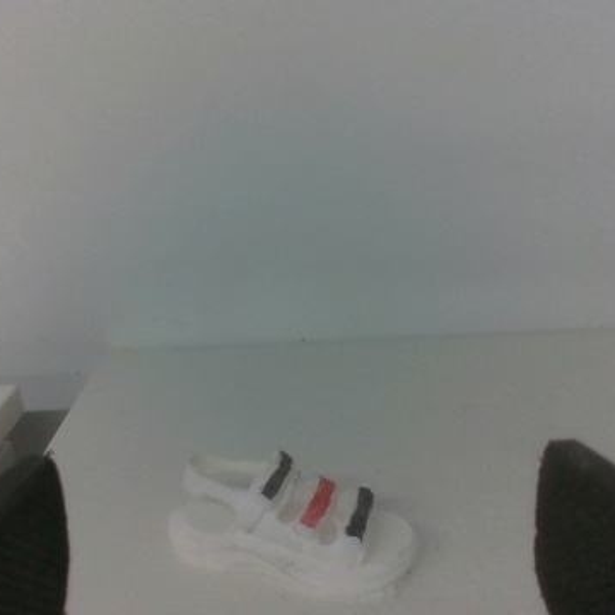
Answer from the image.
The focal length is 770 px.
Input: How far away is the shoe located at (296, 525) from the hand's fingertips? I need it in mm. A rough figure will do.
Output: 272 millimeters.
